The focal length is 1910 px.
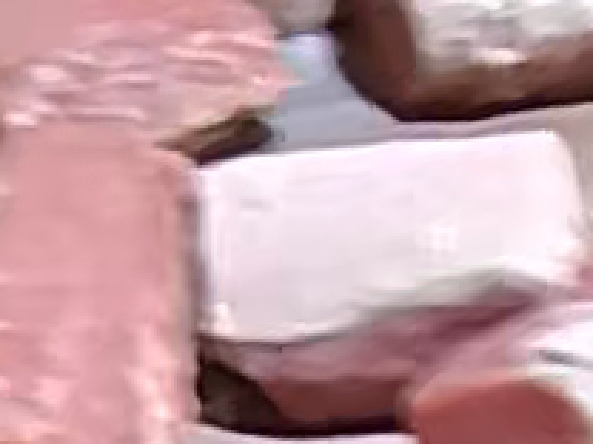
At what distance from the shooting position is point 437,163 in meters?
0.78

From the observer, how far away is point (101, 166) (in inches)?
31.72

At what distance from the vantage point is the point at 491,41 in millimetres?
889

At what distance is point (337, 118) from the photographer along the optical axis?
0.89 meters

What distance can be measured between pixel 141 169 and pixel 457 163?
13.3 centimetres

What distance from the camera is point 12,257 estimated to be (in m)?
0.75

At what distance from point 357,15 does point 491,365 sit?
0.31m

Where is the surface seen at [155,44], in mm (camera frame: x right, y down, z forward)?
(-64, -81, 872)

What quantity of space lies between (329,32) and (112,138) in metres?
0.17

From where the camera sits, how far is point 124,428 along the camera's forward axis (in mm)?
688

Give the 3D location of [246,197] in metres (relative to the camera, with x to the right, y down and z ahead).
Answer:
(-0.020, -0.010, 0.785)

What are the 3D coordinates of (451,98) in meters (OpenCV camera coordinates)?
(0.074, -0.059, 0.905)

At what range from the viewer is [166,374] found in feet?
2.38

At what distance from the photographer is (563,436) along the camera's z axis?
651 millimetres

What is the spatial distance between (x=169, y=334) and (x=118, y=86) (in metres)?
0.17

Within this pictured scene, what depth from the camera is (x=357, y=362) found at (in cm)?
73.4
